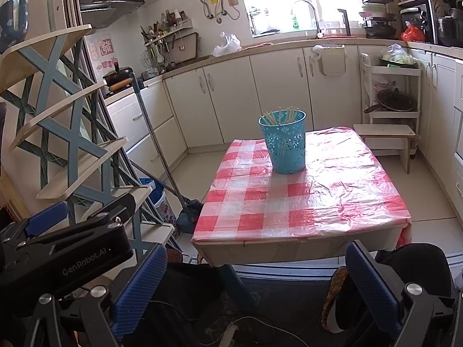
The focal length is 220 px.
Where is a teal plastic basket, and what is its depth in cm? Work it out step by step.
Position in the image: (285, 140)
Endpoints: (267, 147), (305, 140)
Size in pixels = √((305 − 267)² + (147 − 140)²) = 39 px
Actual size ≈ 10.6 cm
Depth = focal length × actual size ÷ size in pixels = 220 × 10.6 ÷ 39 = 59.8 cm
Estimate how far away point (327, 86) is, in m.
1.343
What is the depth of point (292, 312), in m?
0.680
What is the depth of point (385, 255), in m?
0.463
